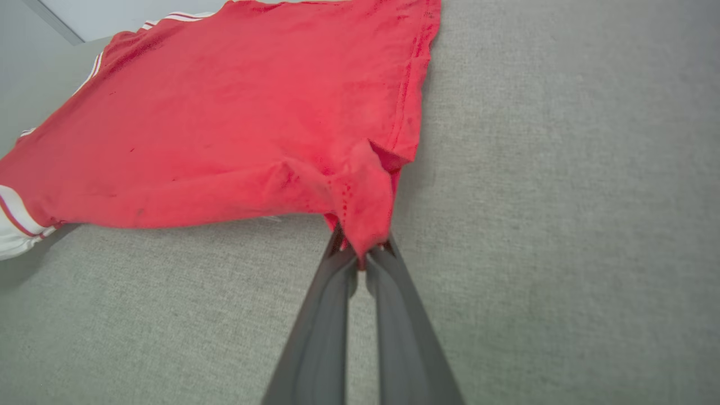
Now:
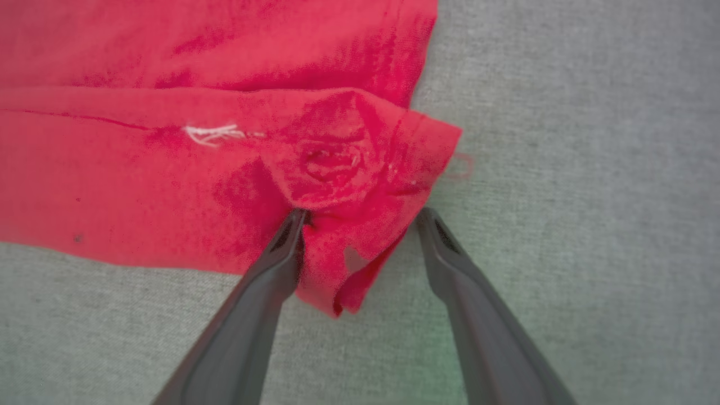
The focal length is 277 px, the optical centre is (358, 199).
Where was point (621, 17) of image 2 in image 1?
[576, 144]
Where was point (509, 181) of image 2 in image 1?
[500, 251]
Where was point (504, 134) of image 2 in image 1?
[494, 220]
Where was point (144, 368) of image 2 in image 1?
[235, 371]
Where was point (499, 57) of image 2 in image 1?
[488, 172]
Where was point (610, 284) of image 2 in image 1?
[594, 335]
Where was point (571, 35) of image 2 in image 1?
[539, 158]
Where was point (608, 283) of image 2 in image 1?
[592, 334]
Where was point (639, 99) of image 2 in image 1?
[597, 196]
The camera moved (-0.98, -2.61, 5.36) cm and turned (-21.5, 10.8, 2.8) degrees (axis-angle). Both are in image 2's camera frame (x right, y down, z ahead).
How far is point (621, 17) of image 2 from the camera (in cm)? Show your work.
Same point in image 1: (576, 144)
Lens distortion: too large to triangulate
Estimated depth ≈ 10.6 cm
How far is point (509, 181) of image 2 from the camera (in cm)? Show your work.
Same point in image 1: (500, 251)
Lens distortion: small
Corrected for the turn = (500, 251) rotated by (21.5, -10.8, -2.8) degrees = (439, 140)
Parallax in x = 439 − 509 = -70 px
Pixels from centre = 439 − 358 = 81 px
Depth = (focal length × move right − pixels from centre × move ahead) / parallax = (277 × (-0.98) − 81 × 5.36) / (-70) = (-271.46 − 434.16) / (-70) = -705.62 / (-70) = 10.1 cm
